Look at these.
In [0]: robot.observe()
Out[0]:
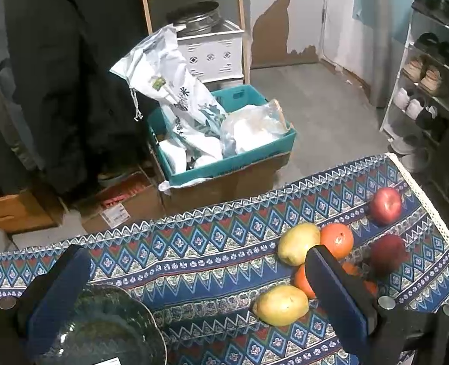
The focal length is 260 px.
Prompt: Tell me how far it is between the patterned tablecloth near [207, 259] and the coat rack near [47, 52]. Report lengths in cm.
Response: 50.4 centimeters

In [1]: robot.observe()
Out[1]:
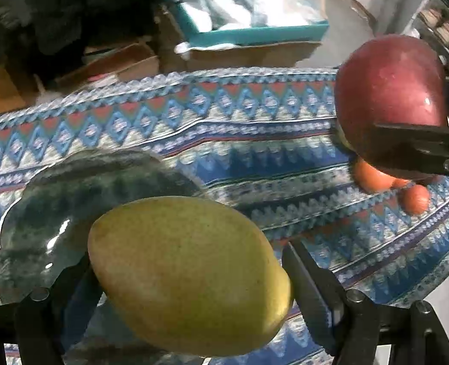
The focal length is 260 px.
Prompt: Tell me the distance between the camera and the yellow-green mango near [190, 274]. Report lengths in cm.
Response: 7.4 centimeters

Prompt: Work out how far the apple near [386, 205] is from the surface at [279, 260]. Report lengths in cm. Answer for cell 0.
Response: 23.6 centimeters

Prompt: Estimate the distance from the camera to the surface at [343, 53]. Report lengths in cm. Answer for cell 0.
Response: 160.9 centimeters

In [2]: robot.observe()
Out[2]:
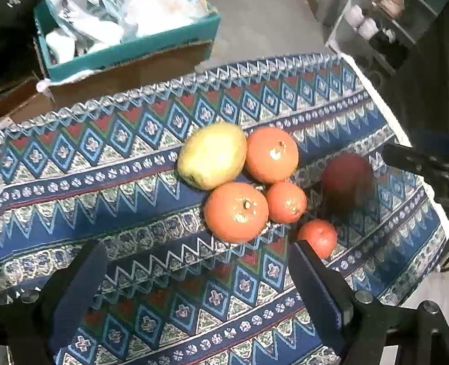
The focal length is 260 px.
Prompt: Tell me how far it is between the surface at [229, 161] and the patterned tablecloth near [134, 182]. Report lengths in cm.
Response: 10.9 centimeters

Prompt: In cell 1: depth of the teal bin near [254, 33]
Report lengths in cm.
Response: 45.6 centimeters

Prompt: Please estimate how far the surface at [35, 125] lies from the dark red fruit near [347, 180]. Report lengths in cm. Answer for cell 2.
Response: 38.0 centimeters

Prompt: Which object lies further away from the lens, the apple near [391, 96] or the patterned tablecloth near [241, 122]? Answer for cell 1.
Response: the patterned tablecloth

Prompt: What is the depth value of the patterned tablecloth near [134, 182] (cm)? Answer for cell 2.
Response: 28.0 centimeters

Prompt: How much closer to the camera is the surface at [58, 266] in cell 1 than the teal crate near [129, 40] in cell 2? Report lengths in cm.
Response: 14.2 centimeters

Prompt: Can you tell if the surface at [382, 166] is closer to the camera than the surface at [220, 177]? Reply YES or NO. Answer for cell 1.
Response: YES

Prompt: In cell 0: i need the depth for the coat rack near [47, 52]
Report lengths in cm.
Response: 39.0 centimeters

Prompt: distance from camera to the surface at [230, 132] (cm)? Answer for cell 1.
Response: 30.7 centimeters

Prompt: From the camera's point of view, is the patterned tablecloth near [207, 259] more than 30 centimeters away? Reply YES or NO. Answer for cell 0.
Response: YES

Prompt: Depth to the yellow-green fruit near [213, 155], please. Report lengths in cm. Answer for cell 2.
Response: 25.4 centimeters

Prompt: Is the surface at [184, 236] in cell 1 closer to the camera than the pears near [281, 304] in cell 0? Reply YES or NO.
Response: YES

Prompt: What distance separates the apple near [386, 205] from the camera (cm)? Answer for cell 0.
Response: 44.4 centimeters

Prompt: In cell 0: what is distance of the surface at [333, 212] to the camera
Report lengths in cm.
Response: 50.2 centimeters

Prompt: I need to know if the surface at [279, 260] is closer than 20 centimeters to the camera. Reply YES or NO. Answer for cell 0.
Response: NO

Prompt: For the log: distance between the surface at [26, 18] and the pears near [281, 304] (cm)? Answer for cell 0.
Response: 67.5 centimeters

